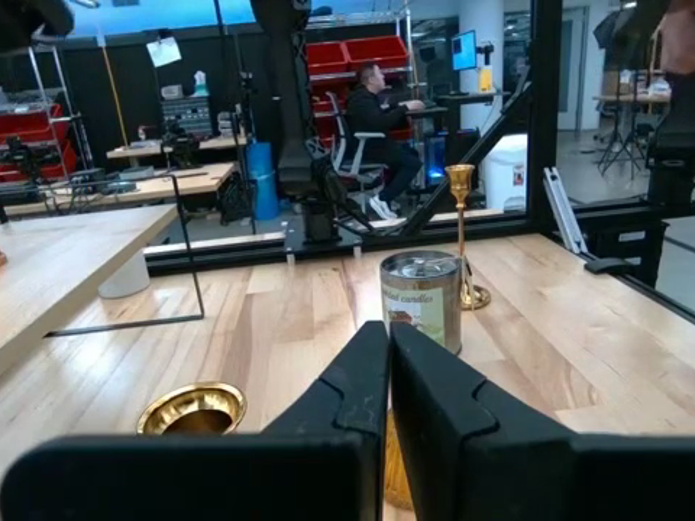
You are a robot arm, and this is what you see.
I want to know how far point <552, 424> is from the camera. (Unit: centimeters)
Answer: about 6.1 centimeters
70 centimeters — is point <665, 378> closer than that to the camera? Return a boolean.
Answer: true
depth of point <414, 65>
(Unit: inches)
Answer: about 167.0 inches
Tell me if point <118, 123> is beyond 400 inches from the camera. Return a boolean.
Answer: false
